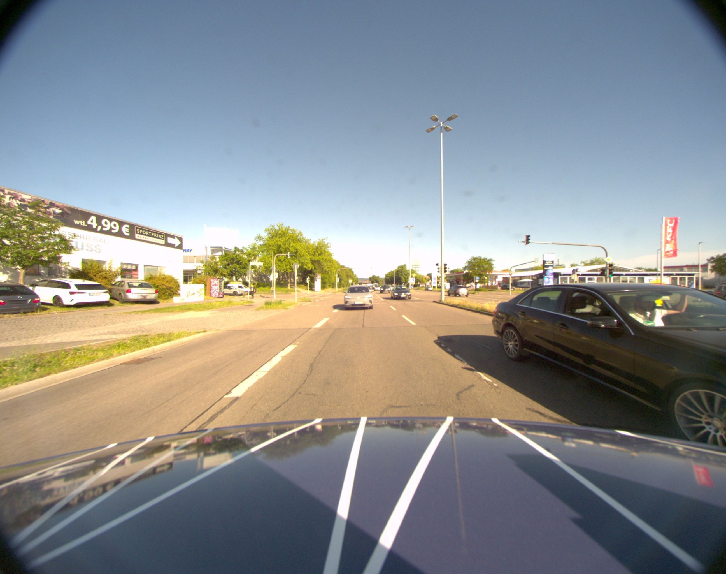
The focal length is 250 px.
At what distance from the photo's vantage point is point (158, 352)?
6614mm

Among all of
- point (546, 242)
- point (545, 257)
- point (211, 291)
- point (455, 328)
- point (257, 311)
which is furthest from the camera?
point (545, 257)

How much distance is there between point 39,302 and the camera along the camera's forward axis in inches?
442

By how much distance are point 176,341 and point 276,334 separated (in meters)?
2.93

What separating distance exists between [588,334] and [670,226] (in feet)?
131

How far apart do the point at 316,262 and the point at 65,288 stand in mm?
52753

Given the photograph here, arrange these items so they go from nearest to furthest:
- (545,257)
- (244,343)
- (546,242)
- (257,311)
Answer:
(244,343)
(257,311)
(546,242)
(545,257)

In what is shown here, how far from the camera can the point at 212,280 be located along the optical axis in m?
25.6

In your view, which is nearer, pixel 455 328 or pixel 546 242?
pixel 455 328

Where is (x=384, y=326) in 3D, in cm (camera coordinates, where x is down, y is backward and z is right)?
(146, -1004, 80)

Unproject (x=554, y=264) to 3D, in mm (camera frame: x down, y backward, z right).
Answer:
(-5304, -52606, 39249)

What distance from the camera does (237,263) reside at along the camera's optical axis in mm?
52727

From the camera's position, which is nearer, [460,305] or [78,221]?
[460,305]

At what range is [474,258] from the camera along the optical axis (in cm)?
6009

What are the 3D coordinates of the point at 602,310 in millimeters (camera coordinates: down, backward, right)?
(387, -4731, 4426)

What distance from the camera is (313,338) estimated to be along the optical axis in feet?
26.7

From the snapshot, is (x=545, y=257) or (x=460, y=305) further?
(x=545, y=257)

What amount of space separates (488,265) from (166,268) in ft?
206

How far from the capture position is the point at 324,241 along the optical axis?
235 feet

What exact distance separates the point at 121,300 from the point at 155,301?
1675 mm

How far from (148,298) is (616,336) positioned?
69.9ft

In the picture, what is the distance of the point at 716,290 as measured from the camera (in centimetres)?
2497

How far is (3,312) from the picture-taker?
10.1 m
